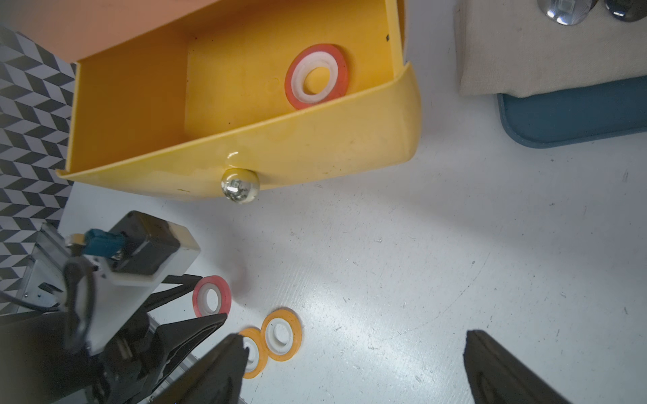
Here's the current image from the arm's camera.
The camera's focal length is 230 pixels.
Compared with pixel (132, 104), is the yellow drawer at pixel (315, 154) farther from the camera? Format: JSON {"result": false}
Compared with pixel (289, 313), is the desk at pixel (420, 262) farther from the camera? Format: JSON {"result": false}
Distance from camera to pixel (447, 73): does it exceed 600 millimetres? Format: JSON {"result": false}
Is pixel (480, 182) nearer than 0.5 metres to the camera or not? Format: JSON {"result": true}
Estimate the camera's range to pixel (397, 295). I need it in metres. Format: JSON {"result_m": 0.238}
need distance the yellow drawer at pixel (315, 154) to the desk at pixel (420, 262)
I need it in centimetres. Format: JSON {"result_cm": 16.7}
